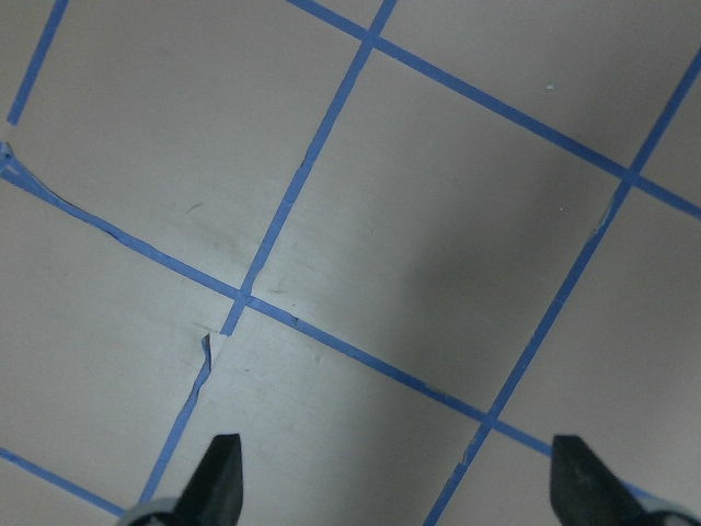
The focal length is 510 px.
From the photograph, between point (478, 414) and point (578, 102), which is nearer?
point (578, 102)

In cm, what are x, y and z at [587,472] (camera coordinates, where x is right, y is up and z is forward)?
(5.7, -5.0, 12.3)

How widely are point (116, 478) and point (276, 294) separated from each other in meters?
0.233

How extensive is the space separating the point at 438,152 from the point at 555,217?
0.367 feet

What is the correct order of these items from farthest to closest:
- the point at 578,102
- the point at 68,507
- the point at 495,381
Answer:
the point at 68,507, the point at 495,381, the point at 578,102

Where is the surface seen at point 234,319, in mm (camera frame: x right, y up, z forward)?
(-104, -48, 448)

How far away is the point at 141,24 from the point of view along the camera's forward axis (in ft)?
1.373

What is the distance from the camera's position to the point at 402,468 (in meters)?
0.458

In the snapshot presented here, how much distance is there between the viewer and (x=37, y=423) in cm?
46.8

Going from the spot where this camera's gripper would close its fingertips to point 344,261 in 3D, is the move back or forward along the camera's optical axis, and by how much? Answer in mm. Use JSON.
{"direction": "forward", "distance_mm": 277}

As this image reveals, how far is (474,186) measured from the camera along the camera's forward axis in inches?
16.69

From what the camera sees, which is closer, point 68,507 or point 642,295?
point 642,295

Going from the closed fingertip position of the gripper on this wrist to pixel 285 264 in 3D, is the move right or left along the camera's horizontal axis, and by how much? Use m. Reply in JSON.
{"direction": "left", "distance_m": 0.071}

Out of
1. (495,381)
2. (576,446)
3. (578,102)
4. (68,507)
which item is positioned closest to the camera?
(576,446)

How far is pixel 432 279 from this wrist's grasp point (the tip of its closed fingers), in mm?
284

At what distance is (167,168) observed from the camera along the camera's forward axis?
433 mm

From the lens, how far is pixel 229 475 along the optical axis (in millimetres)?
131

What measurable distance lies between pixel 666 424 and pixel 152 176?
0.495m

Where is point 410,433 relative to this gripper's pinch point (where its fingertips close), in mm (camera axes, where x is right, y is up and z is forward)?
(38, -93, 293)

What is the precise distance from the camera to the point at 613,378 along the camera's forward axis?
0.439 metres

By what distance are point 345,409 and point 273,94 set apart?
27.8 cm

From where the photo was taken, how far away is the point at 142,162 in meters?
0.433

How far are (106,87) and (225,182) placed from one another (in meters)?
0.126

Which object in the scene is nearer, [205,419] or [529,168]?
[529,168]

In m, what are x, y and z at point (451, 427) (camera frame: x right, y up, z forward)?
(0.087, -0.145, 0.451)

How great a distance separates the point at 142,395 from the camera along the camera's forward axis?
0.460m

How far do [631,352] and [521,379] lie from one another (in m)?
0.096
